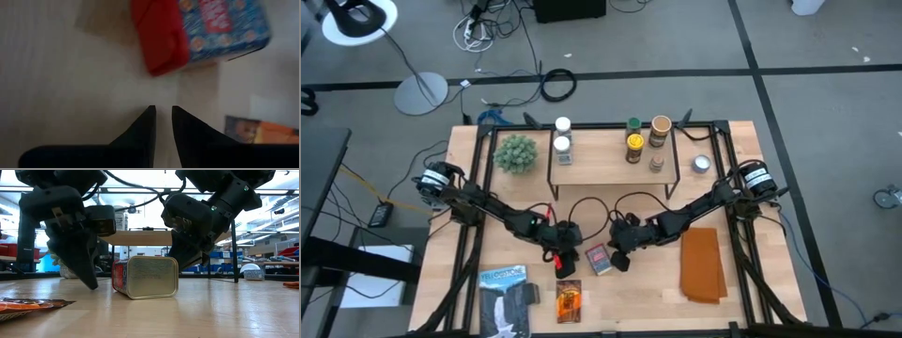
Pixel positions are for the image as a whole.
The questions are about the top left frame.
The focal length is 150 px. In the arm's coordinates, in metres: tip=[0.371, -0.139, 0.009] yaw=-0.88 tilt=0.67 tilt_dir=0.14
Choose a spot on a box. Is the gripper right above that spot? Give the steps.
Box: pixel (201, 32)
Where the gripper would land: (160, 111)
Gap right in the picture ≈ 0.003 m
Gap up in the picture ≈ 0.041 m
Picture right, in the arm's axes = (cos(yaw), sin(yaw)) = (cos(-0.88), sin(-0.88)) = (0.637, -0.771)
Picture up, in the arm's axes = (-sin(yaw), cos(yaw)) = (0.771, 0.637)
Move = gap right · picture right + gap up · picture up = 0.003 · (0.637, -0.771) + 0.041 · (0.771, 0.637) = (0.034, 0.024) m
Goal = tip + move = (0.371, -0.139) + (0.034, 0.024) = (0.405, -0.115) m
Length of the move = √(0.034² + 0.024²) = 0.042 m
Lined up (within 0.02 m)? 0.042 ≥ 0.02, so no
